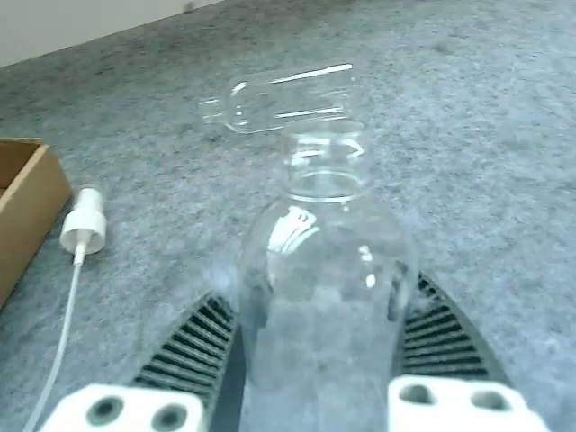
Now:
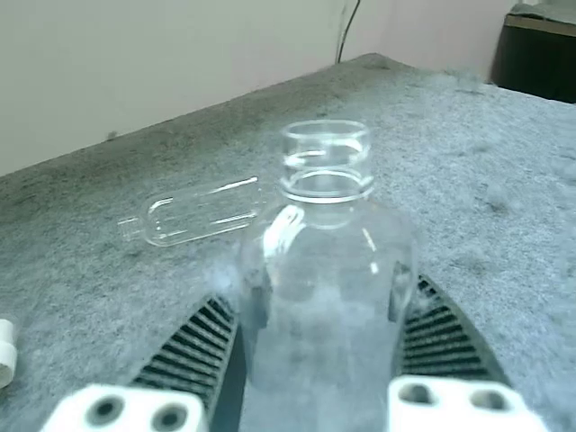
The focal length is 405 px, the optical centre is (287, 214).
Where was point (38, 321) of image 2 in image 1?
[122, 195]
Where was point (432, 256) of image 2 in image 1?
[542, 175]
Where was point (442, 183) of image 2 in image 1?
[564, 91]
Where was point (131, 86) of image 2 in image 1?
out of view
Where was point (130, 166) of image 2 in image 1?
[207, 43]
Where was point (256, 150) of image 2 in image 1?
[344, 35]
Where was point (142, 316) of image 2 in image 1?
[222, 202]
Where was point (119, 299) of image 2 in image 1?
[198, 182]
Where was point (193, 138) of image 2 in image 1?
[274, 15]
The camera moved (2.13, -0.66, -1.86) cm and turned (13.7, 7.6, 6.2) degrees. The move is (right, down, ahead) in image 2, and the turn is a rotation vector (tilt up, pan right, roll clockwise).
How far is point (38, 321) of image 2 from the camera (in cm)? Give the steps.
Same point in image 1: (122, 195)
Lens distortion: small
Corrected for the turn = (122, 195) rotated by (-13.7, -7.6, -6.2) degrees = (55, 318)
Parallax in x = 55 - 38 = 17 px
Pixels from centre = 55 - 287 = -232 px
Depth = (focal length · move right - pixels from centre · move ahead) / parallax = (405 · 2.13 - (-232) · (-1.86)) / 17 = (862.65 - 431.52) / 17 = 431.13 / 17 = 25.4 cm
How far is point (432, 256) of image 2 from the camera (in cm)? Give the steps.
Same point in image 1: (542, 175)
Lens distortion: small
Corrected for the turn = (542, 175) rotated by (-13.7, -7.6, -6.2) degrees = (472, 249)
Parallax in x = 472 - 432 = 40 px
Pixels from centre = 472 - 287 = 185 px
Depth = (focal length · move right - pixels from centre · move ahead) / parallax = (405 · 2.13 - 185 · (-1.86)) / 40 = (862.65 - (-344.1)) / 40 = 1206.75 / 40 = 30.2 cm
